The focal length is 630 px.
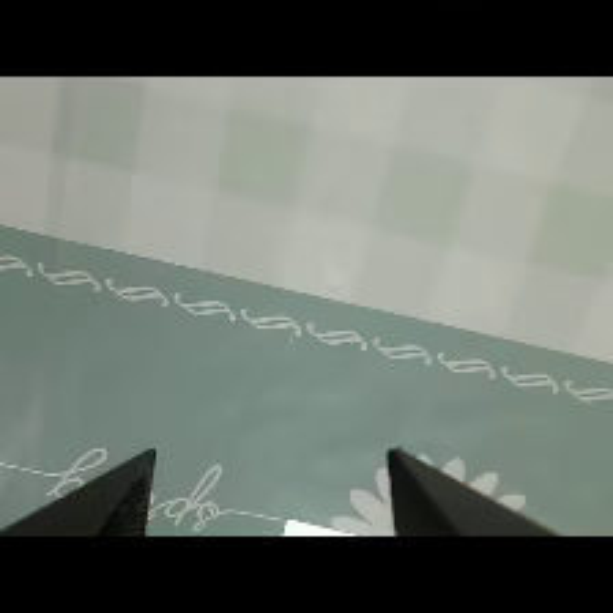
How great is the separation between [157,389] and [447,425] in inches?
6.69

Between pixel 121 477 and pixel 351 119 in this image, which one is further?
pixel 351 119

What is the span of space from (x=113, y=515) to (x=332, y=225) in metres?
0.213

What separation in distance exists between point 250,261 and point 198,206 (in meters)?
0.039

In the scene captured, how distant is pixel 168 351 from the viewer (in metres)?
0.352

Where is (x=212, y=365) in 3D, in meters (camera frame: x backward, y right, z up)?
(-0.355, -0.031, -0.014)

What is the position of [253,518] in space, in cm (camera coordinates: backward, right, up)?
(-38.7, -0.8, -11.0)

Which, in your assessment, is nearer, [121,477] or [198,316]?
[121,477]

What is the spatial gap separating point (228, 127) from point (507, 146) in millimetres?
139

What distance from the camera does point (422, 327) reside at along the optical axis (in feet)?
1.139

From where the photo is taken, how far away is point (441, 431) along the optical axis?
36.9 cm

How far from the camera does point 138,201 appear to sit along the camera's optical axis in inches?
12.68

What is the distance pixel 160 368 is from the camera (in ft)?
1.162

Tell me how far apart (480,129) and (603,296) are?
11.6 centimetres

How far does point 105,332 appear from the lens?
0.347 m

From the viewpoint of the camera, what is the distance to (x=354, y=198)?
1.057 feet

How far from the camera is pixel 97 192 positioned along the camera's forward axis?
1.051 ft

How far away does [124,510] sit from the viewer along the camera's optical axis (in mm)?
163

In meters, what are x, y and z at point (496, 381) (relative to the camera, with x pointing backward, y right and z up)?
(-0.359, 0.132, -0.024)

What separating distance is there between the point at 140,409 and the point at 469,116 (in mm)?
234
